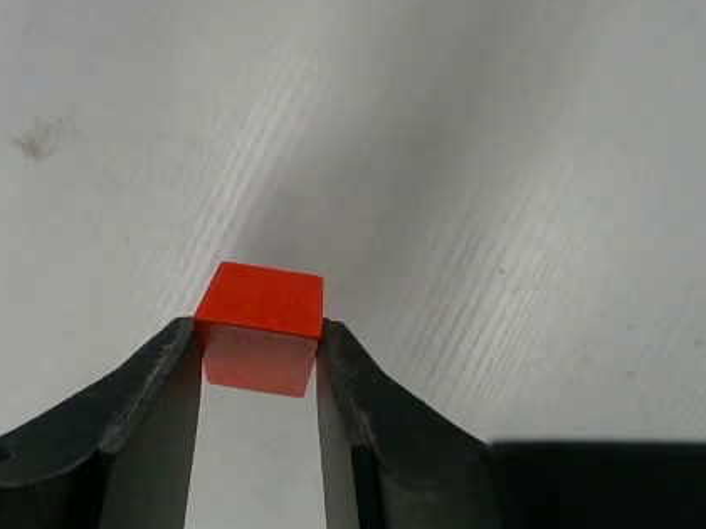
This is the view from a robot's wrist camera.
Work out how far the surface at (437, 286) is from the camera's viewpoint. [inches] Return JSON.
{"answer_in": 9.4}
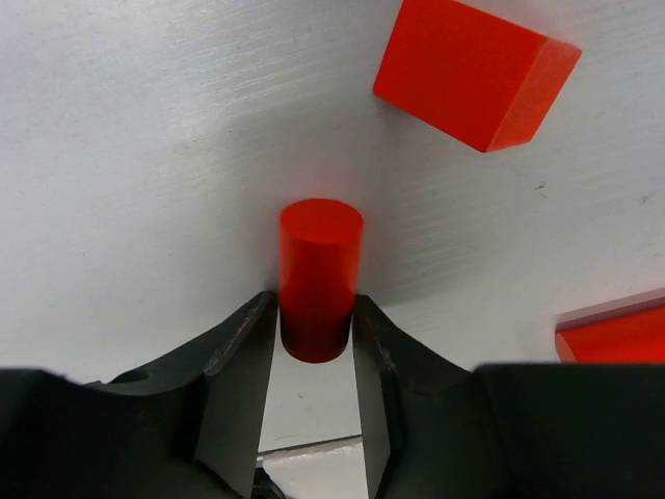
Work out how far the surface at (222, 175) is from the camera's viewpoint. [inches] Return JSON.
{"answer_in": 4.6}
